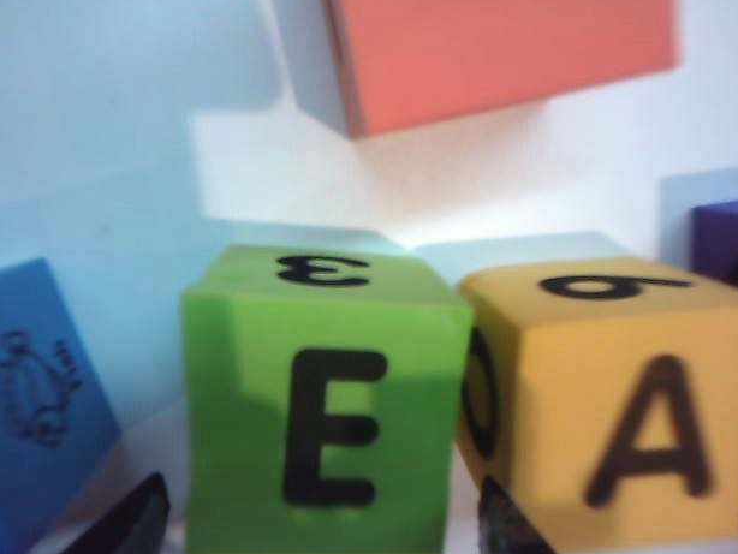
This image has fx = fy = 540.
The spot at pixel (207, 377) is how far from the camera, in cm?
9.3 centimeters
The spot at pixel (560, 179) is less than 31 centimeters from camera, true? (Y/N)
Y
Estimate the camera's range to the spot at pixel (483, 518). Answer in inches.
3.7 inches
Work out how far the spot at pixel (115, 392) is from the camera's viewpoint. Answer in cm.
14.4 centimeters
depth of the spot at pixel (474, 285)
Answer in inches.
5.0 inches
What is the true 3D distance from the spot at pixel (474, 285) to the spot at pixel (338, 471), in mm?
53 millimeters
